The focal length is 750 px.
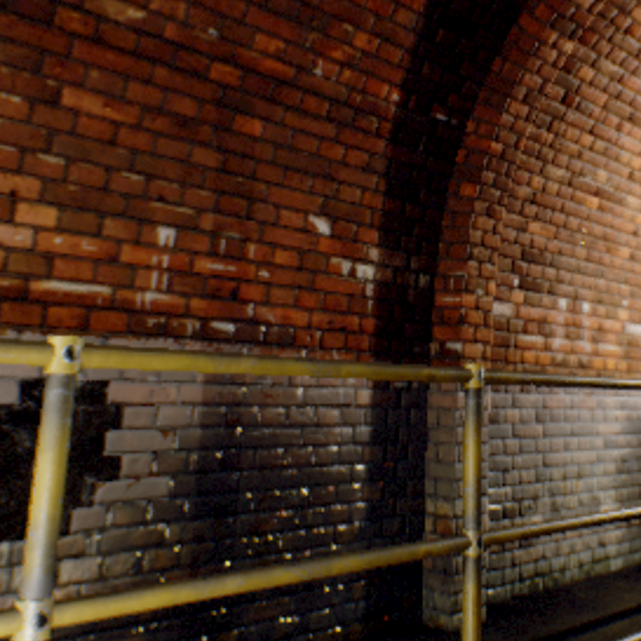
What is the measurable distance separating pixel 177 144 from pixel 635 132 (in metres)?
3.24

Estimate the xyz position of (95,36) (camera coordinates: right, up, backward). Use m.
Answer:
(-0.84, 1.11, -2.99)

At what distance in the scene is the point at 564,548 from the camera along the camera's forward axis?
4.84 meters

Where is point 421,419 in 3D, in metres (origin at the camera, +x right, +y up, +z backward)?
(0.58, -0.53, -4.15)

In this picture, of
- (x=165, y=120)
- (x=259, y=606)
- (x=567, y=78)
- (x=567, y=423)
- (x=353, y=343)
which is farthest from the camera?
(x=567, y=423)

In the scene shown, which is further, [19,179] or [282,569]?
[19,179]

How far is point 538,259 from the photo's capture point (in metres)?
4.75

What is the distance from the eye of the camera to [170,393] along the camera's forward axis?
3.31 meters

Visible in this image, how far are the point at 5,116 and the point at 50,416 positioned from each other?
5.52ft

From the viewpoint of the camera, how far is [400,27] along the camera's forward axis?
361 cm

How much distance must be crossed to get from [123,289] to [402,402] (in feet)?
5.28

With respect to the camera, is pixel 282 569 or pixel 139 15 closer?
pixel 282 569

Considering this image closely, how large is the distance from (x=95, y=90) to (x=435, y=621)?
3013 mm

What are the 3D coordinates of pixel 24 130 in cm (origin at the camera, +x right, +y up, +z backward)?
(-106, 72, -295)

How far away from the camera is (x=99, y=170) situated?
311 centimetres

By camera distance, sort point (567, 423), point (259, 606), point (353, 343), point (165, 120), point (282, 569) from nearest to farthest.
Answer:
point (282, 569) → point (165, 120) → point (259, 606) → point (353, 343) → point (567, 423)

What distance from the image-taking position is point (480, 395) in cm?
237

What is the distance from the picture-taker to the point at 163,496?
328 cm

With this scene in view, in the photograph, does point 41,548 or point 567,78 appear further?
point 567,78

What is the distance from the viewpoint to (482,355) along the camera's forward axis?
413 cm

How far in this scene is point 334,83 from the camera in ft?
11.8

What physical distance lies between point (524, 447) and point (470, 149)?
190 centimetres

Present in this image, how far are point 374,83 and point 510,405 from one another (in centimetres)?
214
